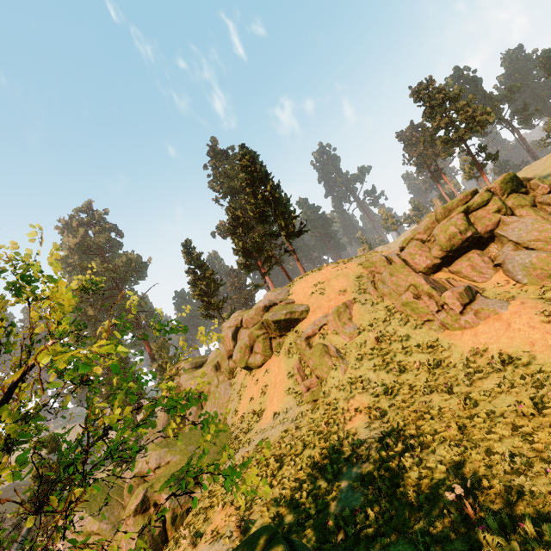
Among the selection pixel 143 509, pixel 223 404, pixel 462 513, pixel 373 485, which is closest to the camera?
pixel 462 513

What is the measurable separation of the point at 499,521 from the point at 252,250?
32.8 m

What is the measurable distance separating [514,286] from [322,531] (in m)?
12.9

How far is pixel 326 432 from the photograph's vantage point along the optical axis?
485 inches

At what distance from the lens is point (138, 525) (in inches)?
554

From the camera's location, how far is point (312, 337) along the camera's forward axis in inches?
698

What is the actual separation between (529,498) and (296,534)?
617 centimetres

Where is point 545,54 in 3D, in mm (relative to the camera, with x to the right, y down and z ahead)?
(63986, -52352, 65312)

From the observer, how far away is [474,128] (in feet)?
119

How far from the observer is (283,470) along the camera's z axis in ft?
38.0

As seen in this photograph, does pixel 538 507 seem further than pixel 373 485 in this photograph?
No

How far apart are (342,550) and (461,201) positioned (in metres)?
18.1

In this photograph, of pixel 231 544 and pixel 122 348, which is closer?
pixel 122 348

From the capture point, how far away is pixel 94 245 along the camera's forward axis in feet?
230

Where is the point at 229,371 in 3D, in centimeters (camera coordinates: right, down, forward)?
(-428, 891, 2558)

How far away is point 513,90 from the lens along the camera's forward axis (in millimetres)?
67125

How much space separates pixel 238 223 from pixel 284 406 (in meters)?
28.4

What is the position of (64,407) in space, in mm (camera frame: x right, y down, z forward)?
(-2772, 1733, 3613)

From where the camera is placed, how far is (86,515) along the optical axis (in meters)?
17.6

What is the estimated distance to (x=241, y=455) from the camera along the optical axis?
15078 mm

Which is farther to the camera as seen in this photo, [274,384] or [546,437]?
[274,384]

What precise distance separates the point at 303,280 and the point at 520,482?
1736 cm

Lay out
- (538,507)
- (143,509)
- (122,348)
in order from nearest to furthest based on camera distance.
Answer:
(122,348)
(538,507)
(143,509)
